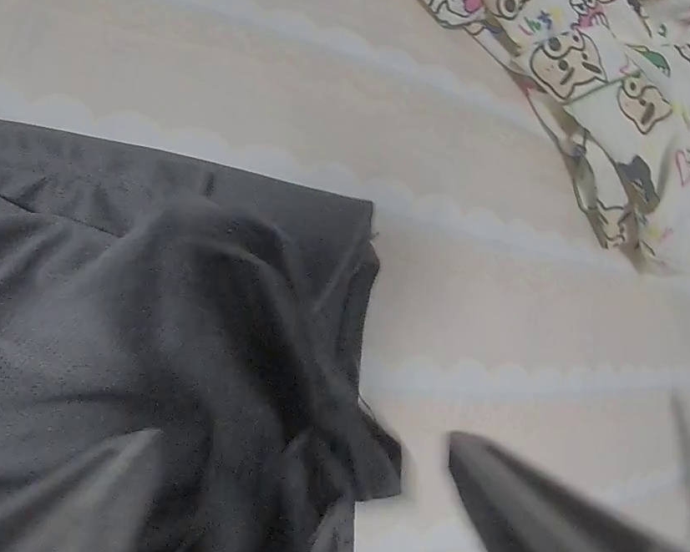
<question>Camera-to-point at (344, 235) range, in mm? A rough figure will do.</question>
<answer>about 171 millimeters</answer>
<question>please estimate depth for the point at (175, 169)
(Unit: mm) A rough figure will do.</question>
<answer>about 144 millimeters</answer>
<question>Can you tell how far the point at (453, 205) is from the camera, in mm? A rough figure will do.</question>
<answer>about 216 millimeters</answer>
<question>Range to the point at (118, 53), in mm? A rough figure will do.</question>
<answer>about 150 millimeters</answer>
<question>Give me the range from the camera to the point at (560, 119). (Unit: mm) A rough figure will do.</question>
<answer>about 248 millimeters</answer>
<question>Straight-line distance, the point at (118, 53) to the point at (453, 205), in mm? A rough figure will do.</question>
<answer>about 172 millimeters</answer>
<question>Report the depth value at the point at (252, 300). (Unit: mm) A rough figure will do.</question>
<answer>about 145 millimeters</answer>
